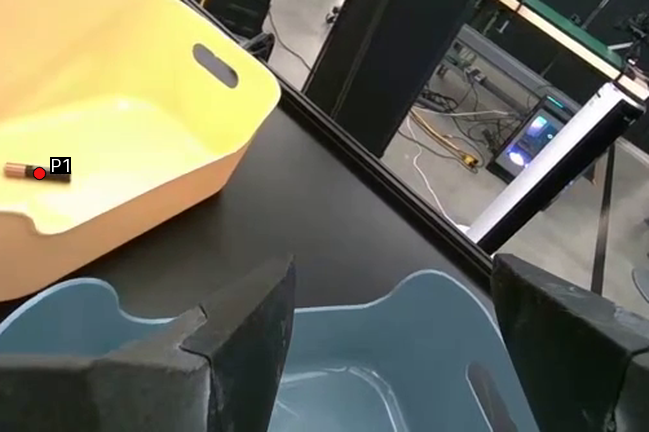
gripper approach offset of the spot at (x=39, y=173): 23.5 cm.
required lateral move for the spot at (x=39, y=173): Left.
